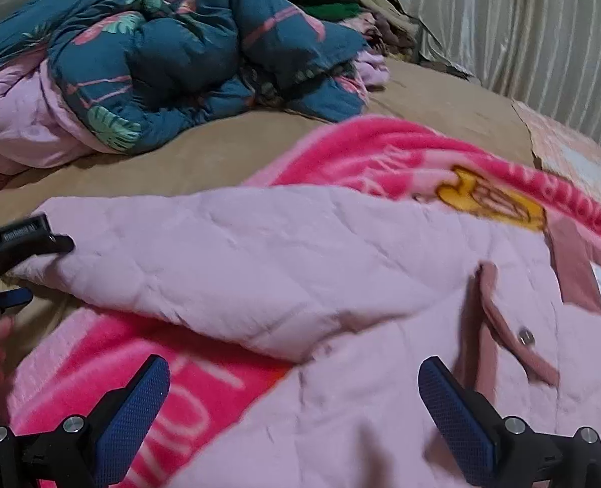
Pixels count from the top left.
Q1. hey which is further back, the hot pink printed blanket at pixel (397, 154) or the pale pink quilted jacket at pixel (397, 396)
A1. hot pink printed blanket

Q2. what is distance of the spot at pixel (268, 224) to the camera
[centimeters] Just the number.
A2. 24.7

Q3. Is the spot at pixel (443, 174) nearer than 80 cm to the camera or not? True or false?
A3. true

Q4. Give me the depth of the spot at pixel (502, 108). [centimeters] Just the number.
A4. 87.5

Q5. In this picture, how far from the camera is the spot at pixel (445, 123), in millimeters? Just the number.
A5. 625

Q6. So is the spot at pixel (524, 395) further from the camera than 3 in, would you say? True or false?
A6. true

